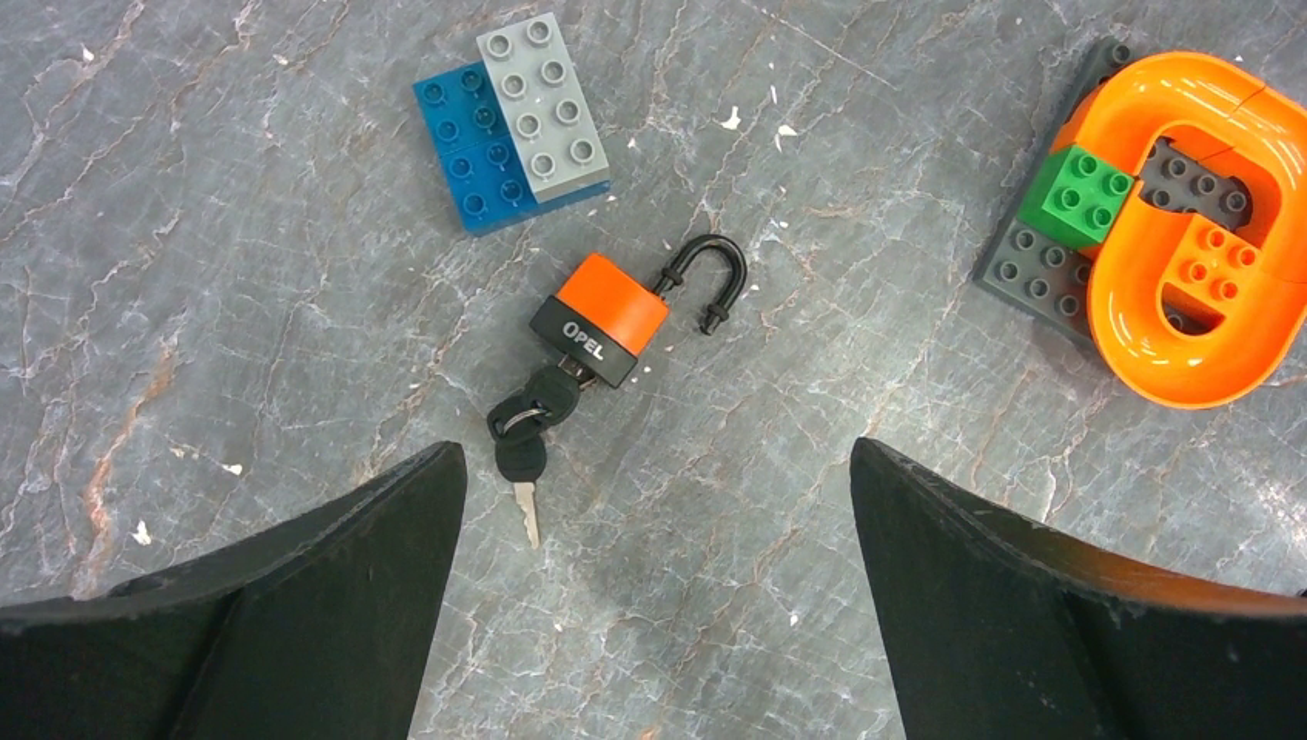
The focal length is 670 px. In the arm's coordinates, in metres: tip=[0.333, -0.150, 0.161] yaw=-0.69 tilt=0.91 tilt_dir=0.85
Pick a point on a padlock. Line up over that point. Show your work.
Padlock: at (601, 316)
Going straight down, the gripper lands at: (648, 421)
Error right in the picture ≈ -0.018 m
Error up in the picture ≈ 0.044 m
Picture right, in the arm's axes = (cos(yaw), sin(yaw)) = (cos(-0.69), sin(-0.69)) = (0.771, -0.637)
Picture up, in the arm's axes = (-sin(yaw), cos(yaw)) = (0.637, 0.771)
Move = error right × picture right + error up × picture up = -0.018 × (0.771, -0.637) + 0.044 × (0.637, 0.771) = (0.014, 0.045) m
Goal = tip + move = (0.333, -0.150) + (0.014, 0.045) = (0.347, -0.105) m
Distance to move = √(0.014² + 0.045²) = 0.047 m
Lined up before moving (within 0.02 m)? 0.047 ≥ 0.02, so no
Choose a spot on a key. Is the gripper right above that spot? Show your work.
Key: at (520, 458)
Going straight down, the gripper lands at: (648, 421)
Error right in the picture ≈ -0.055 m
Error up in the picture ≈ -0.015 m
Picture right, in the arm's axes = (cos(yaw), sin(yaw)) = (cos(-0.69), sin(-0.69)) = (0.771, -0.637)
Picture up, in the arm's axes = (-sin(yaw), cos(yaw)) = (0.637, 0.771)
Move = error right × picture right + error up × picture up = -0.055 × (0.771, -0.637) + (-0.015) × (0.637, 0.771) = (-0.052, 0.023) m
Goal = tip + move = (0.333, -0.150) + (-0.052, 0.023) = (0.281, -0.127) m
Distance to move = √((-0.052)² + 0.023²) = 0.057 m
Lined up (within 0.02 m)? 0.057 ≥ 0.02, so no
